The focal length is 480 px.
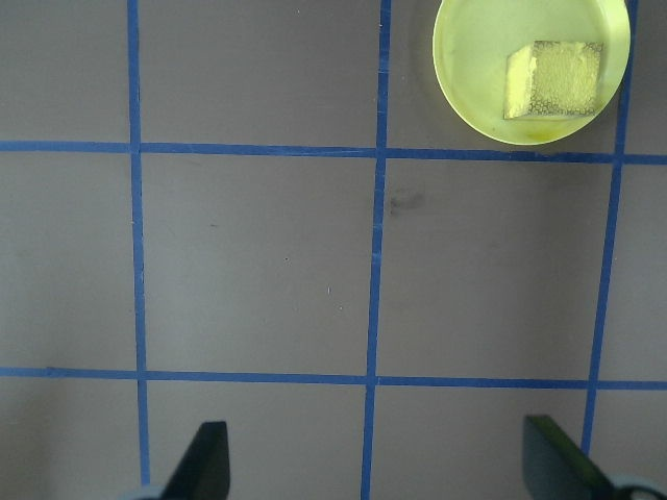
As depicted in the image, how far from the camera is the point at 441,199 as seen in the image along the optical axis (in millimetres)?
487

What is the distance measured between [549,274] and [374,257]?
0.183 meters

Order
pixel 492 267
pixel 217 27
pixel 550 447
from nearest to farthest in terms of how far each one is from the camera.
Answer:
pixel 550 447 → pixel 217 27 → pixel 492 267

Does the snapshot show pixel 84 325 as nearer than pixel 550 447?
No

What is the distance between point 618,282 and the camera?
1.645 feet

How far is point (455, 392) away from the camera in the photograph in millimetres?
520

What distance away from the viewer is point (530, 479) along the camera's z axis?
140mm

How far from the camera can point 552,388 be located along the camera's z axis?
1.704 ft

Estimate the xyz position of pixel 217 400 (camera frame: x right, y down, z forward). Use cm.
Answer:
(-13.0, 16.3, 52.1)

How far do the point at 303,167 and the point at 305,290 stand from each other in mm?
126

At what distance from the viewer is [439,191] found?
0.486 metres

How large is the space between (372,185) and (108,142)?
26.6 cm

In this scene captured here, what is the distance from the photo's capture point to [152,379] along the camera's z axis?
0.517 metres

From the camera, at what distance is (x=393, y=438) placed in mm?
528

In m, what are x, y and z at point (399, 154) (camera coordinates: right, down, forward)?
(0.062, -0.094, 0.480)

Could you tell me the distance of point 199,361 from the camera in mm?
514

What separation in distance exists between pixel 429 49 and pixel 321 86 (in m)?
0.110

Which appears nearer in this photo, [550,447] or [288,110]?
[550,447]

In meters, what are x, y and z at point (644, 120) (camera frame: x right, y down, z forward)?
(0.304, -0.128, 0.475)

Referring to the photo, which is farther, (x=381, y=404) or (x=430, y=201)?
(x=381, y=404)

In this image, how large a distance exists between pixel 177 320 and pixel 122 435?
14.8 cm

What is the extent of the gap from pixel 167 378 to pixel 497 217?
0.387 meters

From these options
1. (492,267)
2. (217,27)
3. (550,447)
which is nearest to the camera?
(550,447)
